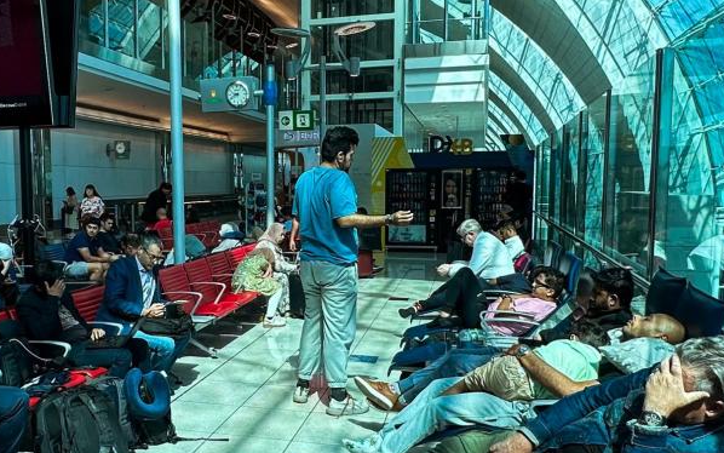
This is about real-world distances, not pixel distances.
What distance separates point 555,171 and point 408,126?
1443 centimetres

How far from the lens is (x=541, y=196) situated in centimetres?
1870

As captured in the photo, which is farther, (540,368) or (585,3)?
(585,3)

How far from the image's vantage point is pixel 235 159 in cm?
4108

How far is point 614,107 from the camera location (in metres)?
7.57

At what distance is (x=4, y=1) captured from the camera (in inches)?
213

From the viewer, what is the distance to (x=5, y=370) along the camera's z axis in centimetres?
431

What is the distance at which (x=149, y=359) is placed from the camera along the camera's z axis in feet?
17.3

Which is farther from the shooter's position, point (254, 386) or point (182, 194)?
point (182, 194)

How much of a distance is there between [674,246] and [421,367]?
1.92m

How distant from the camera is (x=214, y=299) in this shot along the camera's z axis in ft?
25.9

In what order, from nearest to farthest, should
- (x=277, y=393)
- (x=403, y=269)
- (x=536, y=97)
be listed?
(x=277, y=393) → (x=403, y=269) → (x=536, y=97)

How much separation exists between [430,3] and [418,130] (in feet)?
48.1

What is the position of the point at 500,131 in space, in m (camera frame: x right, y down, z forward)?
(13.32, -9.40, 74.85)

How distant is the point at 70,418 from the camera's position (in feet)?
12.4

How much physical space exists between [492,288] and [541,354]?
117 inches

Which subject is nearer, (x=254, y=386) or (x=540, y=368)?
(x=540, y=368)

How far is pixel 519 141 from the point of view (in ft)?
101

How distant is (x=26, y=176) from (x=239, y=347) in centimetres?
280

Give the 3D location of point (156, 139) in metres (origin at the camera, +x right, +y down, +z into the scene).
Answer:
(-8.91, -3.73, 29.82)

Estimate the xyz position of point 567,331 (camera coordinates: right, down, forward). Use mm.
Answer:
(1351, 719, 5081)

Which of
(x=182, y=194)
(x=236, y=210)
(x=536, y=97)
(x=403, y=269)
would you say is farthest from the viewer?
(x=536, y=97)

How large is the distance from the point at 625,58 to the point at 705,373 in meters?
21.1
